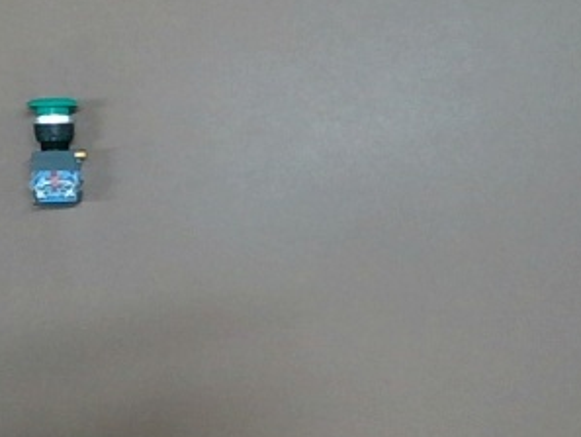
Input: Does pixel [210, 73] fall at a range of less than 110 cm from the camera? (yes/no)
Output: Yes.
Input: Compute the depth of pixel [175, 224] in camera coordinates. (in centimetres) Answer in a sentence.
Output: Seen from the camera, pixel [175, 224] lies at a depth of 58.3 cm.
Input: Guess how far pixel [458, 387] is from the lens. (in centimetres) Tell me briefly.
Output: The image puts pixel [458, 387] at a depth of 60.2 cm.
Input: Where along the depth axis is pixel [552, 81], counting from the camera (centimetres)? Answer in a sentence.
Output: Seen from the camera, pixel [552, 81] lies at a depth of 60.1 cm.
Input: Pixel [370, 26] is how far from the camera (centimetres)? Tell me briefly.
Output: Pixel [370, 26] appears at a camera distance of 59.0 cm.
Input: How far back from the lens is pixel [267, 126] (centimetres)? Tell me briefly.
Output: The camera sees pixel [267, 126] at a depth of 58.6 cm.
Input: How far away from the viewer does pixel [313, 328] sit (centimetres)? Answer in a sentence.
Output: Relative to the camera, pixel [313, 328] sits at a depth of 59.2 cm.
